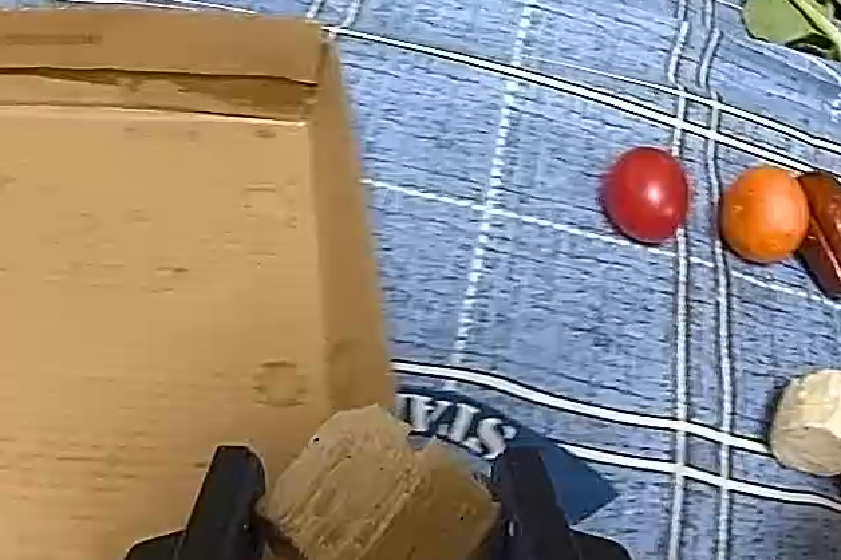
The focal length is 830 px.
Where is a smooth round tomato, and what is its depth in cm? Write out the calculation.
Location: (642, 192)
Endpoints: (614, 162), (680, 227)
Size in pixels = sqrt((680 - 614)^2 + (227 - 162)^2) = 93 px
Actual size ≈ 3.1 cm
Depth = focal length * actual size / size in pixels = 830 * 3.1 / 93 = 27.7 cm
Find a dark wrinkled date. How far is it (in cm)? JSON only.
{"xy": [834, 252], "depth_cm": 25.9}
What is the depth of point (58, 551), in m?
0.171
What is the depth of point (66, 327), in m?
0.213
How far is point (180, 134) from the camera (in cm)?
27.3
